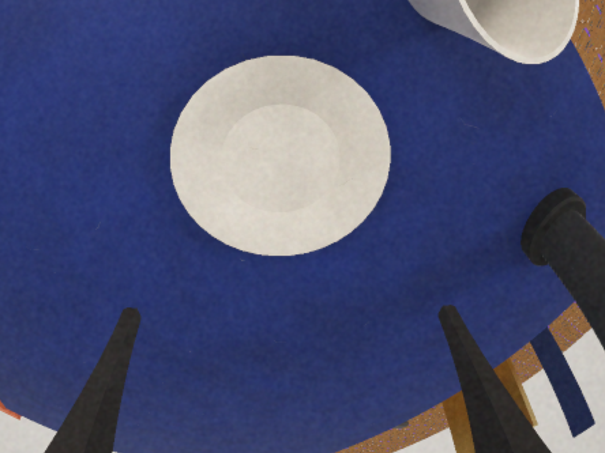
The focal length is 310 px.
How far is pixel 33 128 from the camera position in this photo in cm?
16.0

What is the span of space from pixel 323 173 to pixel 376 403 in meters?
0.452

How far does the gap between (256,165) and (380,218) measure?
4.16 inches

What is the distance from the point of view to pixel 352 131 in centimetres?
18.7

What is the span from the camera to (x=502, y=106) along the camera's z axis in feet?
0.628

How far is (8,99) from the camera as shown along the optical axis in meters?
0.142

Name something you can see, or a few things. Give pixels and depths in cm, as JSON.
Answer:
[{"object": "plate", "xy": [280, 155], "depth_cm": 19.8}]

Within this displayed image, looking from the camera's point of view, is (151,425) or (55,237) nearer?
(55,237)

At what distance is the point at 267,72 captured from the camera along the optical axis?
15.7cm

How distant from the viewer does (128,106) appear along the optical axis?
16.8 cm

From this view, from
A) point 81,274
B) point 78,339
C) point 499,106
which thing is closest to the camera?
point 499,106

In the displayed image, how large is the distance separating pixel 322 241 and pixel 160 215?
4.89 inches

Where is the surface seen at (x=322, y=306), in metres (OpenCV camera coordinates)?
(0.020, 0.078, 0.296)

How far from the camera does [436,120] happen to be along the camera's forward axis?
196mm

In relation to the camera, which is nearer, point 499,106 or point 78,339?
point 499,106

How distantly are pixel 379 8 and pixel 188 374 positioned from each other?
440mm

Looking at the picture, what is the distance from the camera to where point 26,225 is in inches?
8.07

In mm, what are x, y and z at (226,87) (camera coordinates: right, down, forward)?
(-41, -79, 159)
